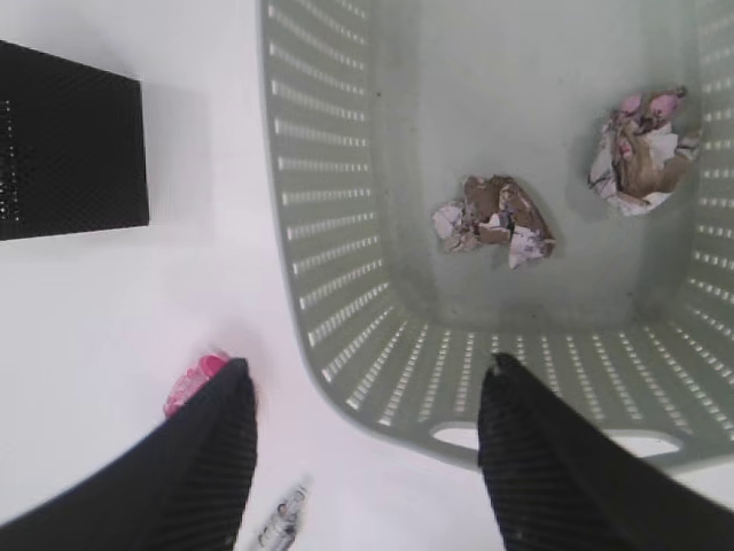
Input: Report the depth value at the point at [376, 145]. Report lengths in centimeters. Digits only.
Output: 25.1
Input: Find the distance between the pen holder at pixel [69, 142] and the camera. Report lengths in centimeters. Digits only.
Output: 23.5
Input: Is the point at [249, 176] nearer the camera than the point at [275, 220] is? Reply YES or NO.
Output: NO
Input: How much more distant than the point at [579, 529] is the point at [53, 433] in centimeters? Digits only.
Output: 24.6
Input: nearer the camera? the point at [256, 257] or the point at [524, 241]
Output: point at [524, 241]
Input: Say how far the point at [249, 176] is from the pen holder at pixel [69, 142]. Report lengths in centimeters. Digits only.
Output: 7.7
